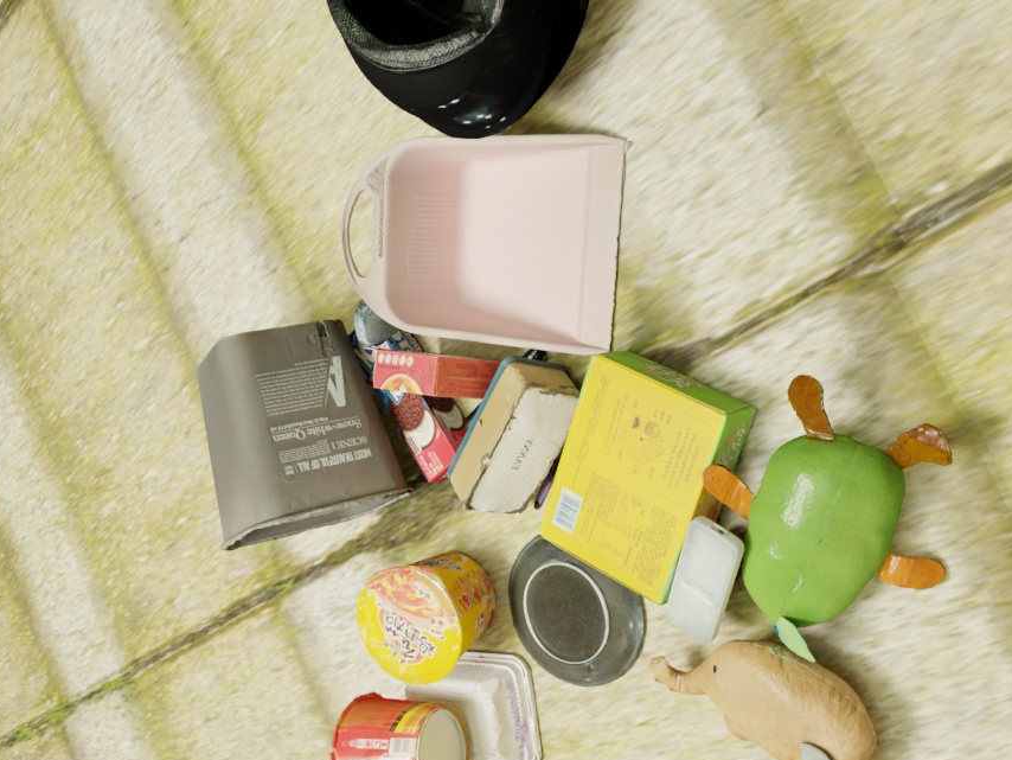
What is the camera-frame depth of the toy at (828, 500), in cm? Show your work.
Edges: (795, 376), (925, 589)
True size parallel to the image plane ~ 22.2 cm
Apparent size = sqrt((925 - 795)**2 + (589 - 376)**2) = 250 px
Focal length ~ 1090 px
Distance = focal length * true size / apparent size = 1090 * 22.2 / 250 = 96.8 cm
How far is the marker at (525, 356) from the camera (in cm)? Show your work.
Edges: (465, 422), (547, 351)
True size parallel to the image plane ~ 11.9 cm
Apparent size = sqrt((547 - 465)**2 + (422 - 351)**2) = 108 px
Distance = focal length * true size / apparent size = 1090 * 11.9 / 108 = 120.1 cm
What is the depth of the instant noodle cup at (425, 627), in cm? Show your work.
Edges: (356, 614), (495, 614)
True size parallel to the image plane ~ 15.9 cm
Apparent size = 495 - 356 = 139 px
Distance = focal length * true size / apparent size = 1090 * 15.9 / 139 = 124.7 cm
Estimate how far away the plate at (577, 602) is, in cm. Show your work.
Edges: (508, 579), (639, 656)
True size parallel to the image plane ~ 16.6 cm
Apparent size = sqrt((639 - 508)**2 + (656 - 579)**2) = 152 px
Distance = focal length * true size / apparent size = 1090 * 16.6 / 152 = 119.0 cm
